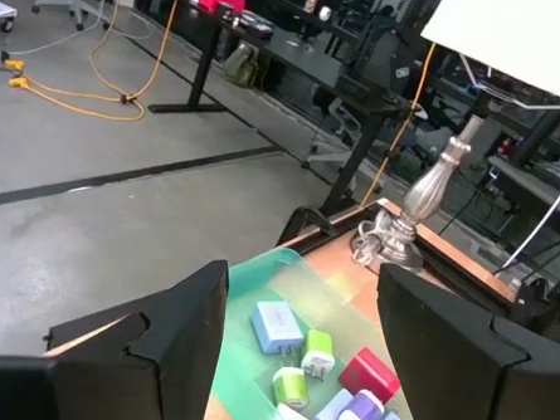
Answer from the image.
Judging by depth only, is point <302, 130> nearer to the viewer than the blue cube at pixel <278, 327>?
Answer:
no
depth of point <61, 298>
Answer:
138 centimeters or so.
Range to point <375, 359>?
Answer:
I'd estimate 46 centimeters.
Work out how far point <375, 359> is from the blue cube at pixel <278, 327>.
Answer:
11 centimeters or so.
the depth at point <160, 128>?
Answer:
266 centimeters, roughly.
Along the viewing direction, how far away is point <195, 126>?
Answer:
Roughly 288 centimeters from the viewpoint.
